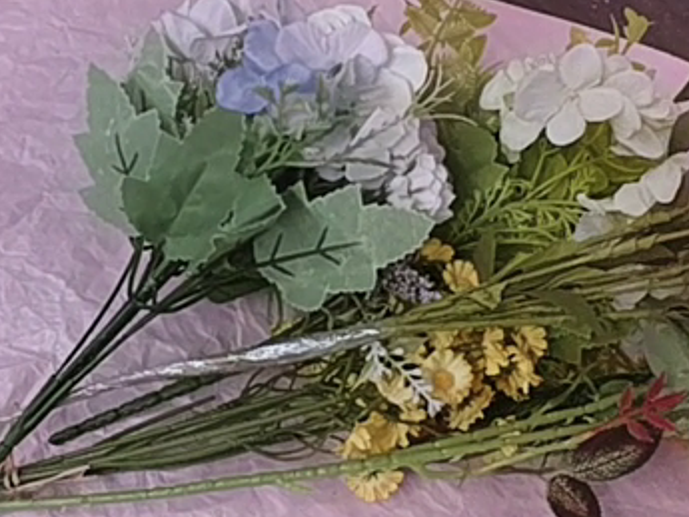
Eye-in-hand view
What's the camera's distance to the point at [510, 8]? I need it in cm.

38 centimeters

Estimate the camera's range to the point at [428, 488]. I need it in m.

0.27 meters

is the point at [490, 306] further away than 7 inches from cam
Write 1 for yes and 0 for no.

1

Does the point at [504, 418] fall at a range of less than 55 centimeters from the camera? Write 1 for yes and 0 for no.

1

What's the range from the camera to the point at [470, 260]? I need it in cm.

26 centimeters

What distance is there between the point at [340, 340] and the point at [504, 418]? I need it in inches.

3 inches

